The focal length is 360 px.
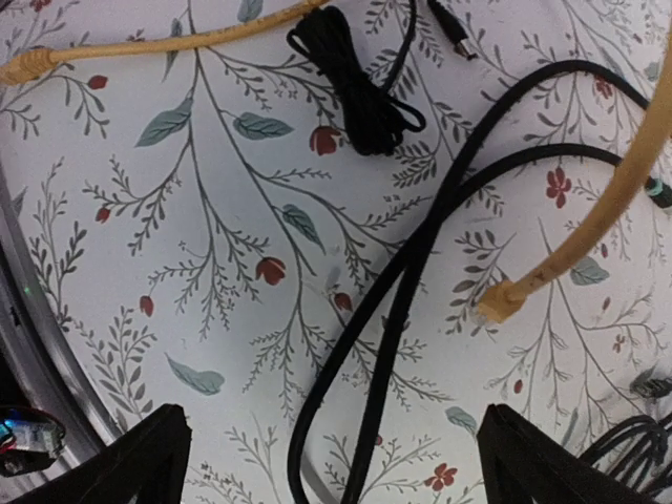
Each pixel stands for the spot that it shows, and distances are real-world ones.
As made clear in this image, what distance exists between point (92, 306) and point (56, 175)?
0.063 m

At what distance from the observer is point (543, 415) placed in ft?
0.538

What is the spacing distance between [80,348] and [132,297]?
43 mm

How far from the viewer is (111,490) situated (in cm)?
5.3

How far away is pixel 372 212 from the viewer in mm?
144

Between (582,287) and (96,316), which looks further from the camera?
(582,287)

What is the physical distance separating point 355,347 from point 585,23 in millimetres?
225

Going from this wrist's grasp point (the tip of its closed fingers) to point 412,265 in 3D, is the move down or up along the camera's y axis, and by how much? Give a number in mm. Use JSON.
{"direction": "up", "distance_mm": 44}

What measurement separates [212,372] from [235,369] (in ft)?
0.035

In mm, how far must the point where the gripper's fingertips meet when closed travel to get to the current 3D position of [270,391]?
62

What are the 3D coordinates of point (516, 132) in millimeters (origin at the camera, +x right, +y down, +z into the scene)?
(86, -54, 147)

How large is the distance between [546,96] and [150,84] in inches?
7.39

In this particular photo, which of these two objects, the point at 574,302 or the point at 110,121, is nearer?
the point at 110,121

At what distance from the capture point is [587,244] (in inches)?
2.51

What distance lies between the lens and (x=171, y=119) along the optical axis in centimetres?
13.3

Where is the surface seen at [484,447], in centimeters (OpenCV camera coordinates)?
(4.6, 6.0, 8.9)

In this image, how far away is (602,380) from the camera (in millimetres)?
167

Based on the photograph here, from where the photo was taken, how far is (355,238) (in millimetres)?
145

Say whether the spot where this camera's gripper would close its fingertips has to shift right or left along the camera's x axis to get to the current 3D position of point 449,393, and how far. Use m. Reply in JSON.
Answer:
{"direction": "right", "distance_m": 0.056}

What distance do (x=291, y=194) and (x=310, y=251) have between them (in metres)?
0.024

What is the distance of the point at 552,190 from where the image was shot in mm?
152

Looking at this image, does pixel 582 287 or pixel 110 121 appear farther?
pixel 582 287

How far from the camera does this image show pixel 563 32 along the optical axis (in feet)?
0.478

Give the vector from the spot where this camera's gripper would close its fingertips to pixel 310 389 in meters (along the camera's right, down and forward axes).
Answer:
(-0.010, 0.011, 0.055)

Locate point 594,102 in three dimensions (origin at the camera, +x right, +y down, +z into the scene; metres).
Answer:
(0.145, -0.080, 0.151)
